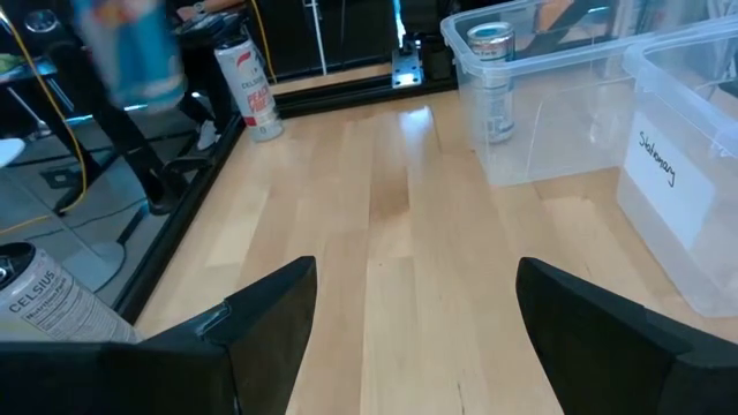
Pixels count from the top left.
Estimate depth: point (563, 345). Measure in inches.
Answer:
3.2 in.
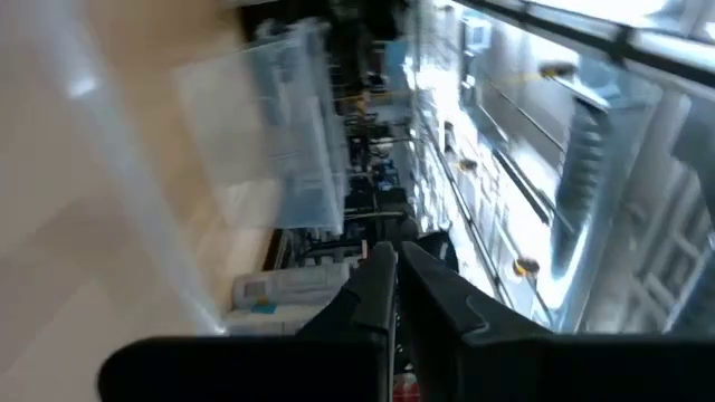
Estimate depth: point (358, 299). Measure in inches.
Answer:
2.7 in.
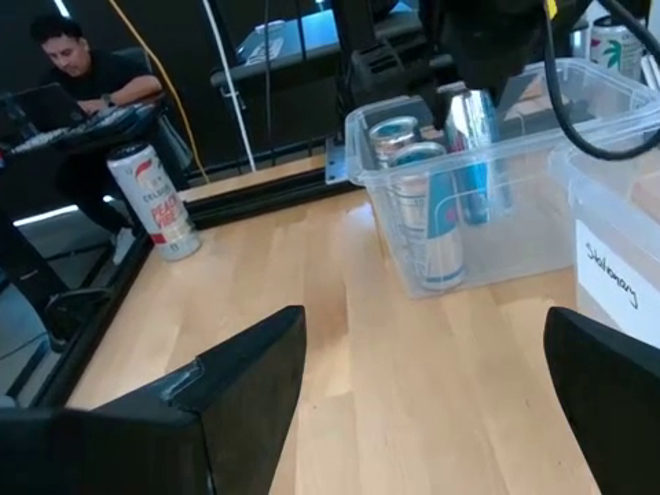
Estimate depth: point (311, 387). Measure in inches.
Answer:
15.2 in.
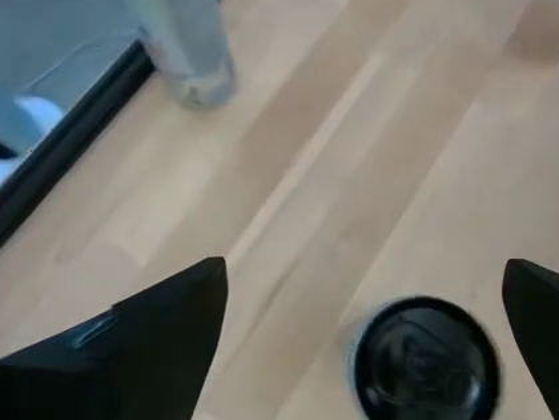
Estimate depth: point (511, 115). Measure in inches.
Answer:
14.0 in.
